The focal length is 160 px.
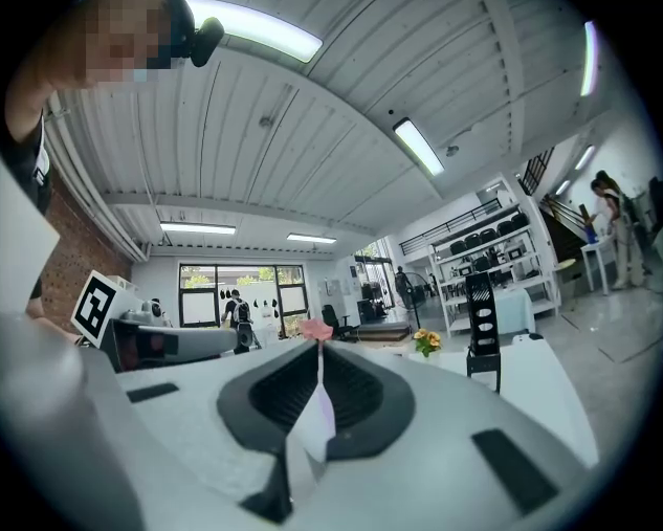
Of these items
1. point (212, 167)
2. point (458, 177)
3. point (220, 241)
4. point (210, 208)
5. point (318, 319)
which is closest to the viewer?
point (212, 167)

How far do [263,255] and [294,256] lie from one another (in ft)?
3.199

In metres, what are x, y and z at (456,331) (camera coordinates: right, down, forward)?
(2.474, 1.294, 2.579)

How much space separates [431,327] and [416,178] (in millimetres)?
3177

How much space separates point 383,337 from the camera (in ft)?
11.541

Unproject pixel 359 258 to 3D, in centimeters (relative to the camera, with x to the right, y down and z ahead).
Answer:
(104.7, -27.1, 582.0)

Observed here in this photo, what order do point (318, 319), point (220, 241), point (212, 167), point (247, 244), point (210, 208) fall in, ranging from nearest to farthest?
point (212, 167) → point (210, 208) → point (220, 241) → point (247, 244) → point (318, 319)

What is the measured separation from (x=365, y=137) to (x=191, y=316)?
477.4cm

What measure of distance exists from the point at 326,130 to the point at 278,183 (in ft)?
3.320

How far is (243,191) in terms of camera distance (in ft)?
6.570

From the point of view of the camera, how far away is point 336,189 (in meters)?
2.471

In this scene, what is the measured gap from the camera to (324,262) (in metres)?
5.395

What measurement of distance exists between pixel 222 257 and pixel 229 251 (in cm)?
24.3

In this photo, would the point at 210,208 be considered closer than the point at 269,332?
Yes

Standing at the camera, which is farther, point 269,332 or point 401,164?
point 269,332

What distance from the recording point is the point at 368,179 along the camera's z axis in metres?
2.364

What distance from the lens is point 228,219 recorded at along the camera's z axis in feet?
8.190

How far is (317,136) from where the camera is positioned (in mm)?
1498

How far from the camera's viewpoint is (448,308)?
2.937m

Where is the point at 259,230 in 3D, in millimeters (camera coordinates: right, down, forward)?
(-1543, -746, 3148)

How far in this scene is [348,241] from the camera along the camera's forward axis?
15.679 ft

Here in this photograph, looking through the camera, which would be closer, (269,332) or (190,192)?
(190,192)

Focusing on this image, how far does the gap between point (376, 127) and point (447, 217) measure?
7.401 m
